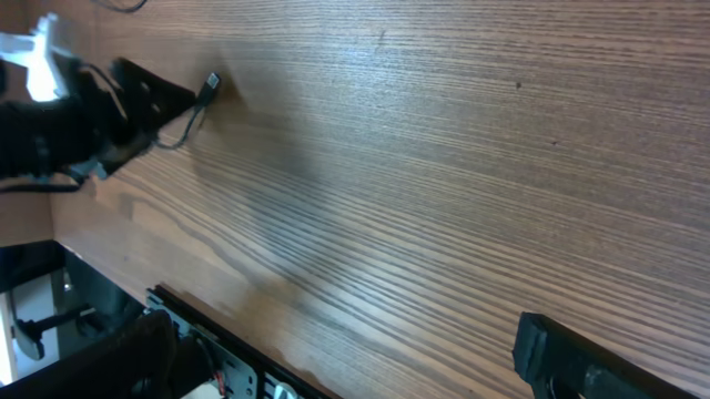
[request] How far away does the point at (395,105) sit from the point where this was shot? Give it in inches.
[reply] The point at (395,105) sits about 11.2 in away.
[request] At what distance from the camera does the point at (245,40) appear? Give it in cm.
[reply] 36.1 cm from the camera.
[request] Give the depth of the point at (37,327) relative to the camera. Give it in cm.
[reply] Roughly 133.6 cm from the viewpoint.
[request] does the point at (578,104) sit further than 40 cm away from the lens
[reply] Nope
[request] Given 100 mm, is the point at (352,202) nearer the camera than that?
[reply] Nope
